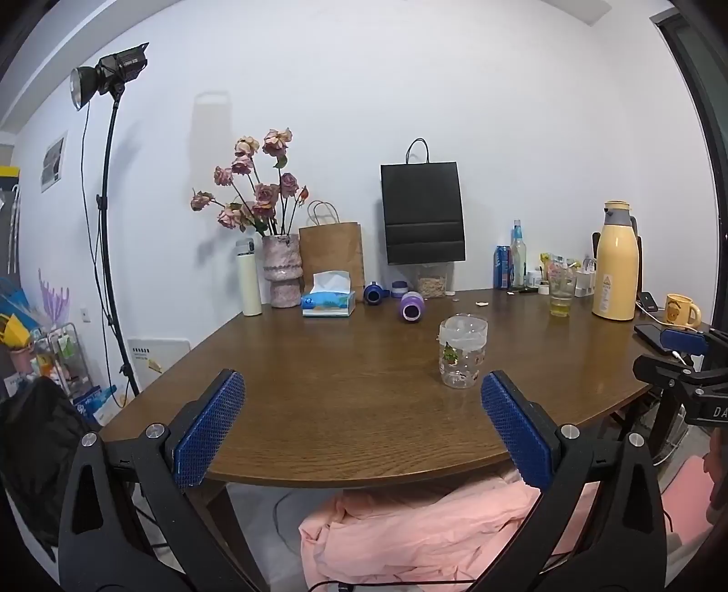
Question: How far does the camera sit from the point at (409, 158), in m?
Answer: 0.92 m

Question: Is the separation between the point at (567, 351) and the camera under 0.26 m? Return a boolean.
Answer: false

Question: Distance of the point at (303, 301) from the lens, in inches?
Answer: 30 in

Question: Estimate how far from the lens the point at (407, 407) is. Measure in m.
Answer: 0.33 m

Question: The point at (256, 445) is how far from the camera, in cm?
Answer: 26 cm

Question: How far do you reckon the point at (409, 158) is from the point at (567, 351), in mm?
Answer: 798 mm

